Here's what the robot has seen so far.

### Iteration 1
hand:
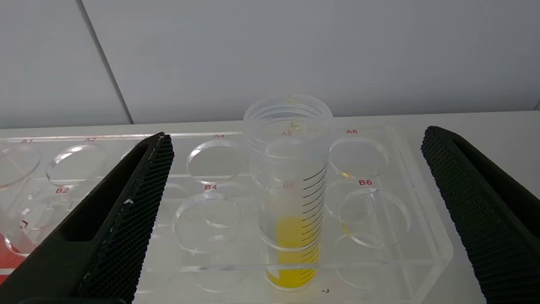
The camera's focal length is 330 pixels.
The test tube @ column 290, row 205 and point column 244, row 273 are 8.8 centimetres apart.
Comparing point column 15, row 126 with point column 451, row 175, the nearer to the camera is point column 451, row 175.
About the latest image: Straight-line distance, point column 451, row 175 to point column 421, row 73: 21.7 centimetres.

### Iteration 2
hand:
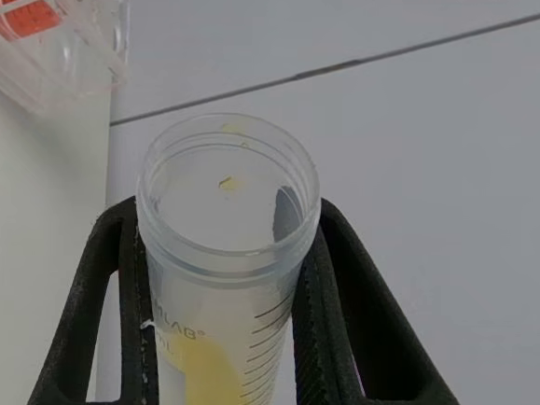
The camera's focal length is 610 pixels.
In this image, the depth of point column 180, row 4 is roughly 51.0 centimetres.
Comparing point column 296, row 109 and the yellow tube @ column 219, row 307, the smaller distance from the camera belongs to the yellow tube @ column 219, row 307.
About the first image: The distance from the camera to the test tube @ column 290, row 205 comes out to 12.3 centimetres.

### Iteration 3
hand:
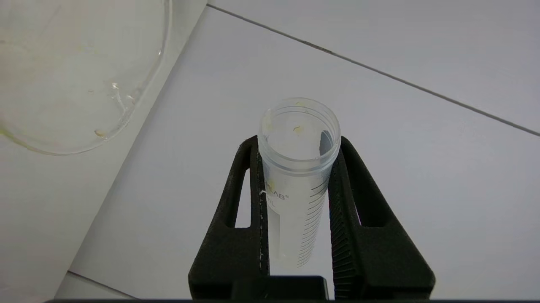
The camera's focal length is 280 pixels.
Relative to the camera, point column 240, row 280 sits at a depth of 8.7 centimetres.
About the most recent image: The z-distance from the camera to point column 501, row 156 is 38.3 centimetres.
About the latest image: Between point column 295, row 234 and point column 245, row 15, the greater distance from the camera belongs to point column 245, row 15.
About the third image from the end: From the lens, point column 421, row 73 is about 29.2 centimetres away.
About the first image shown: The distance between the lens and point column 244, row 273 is 19.2 centimetres.
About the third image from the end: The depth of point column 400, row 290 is 18.3 centimetres.
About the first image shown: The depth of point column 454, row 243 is 20.9 centimetres.
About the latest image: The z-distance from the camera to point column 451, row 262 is 35.4 centimetres.
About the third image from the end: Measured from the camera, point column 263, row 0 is 24.6 centimetres away.
